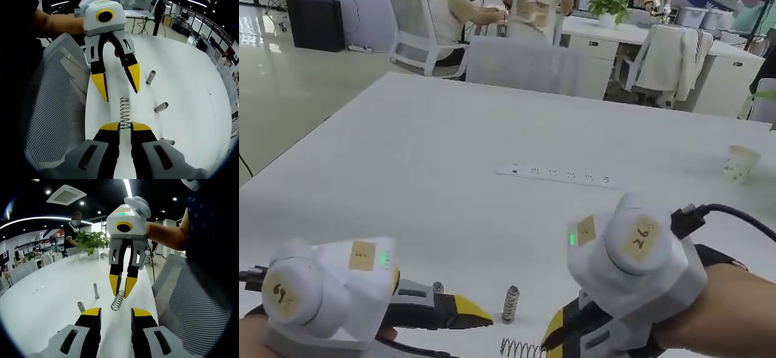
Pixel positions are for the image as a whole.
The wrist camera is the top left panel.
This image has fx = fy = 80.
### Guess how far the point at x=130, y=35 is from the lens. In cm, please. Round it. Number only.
42

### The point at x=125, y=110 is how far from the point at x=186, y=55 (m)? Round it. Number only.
0.50

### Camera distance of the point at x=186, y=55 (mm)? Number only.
349

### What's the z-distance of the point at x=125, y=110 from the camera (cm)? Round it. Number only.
21

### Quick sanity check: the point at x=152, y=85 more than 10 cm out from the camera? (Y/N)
Y

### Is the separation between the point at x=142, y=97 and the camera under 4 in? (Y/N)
N

